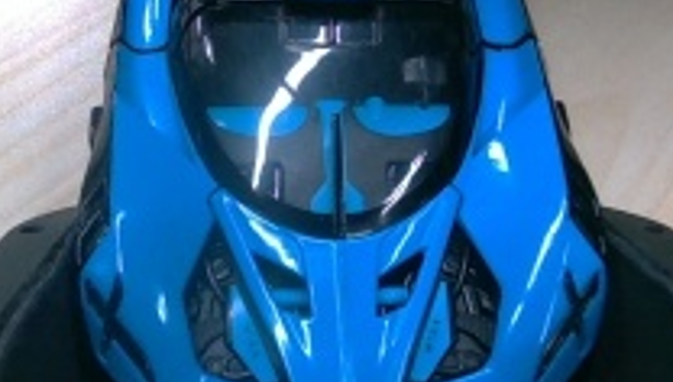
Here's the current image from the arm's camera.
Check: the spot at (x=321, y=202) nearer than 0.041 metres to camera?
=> no
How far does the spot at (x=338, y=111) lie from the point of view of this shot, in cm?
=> 8.5 centimetres
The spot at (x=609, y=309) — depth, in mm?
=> 85 millimetres
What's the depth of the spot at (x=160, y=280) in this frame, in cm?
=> 7.5 centimetres
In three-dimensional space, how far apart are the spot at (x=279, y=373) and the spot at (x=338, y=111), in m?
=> 0.031 metres
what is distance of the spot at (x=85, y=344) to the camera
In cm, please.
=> 7.8 centimetres
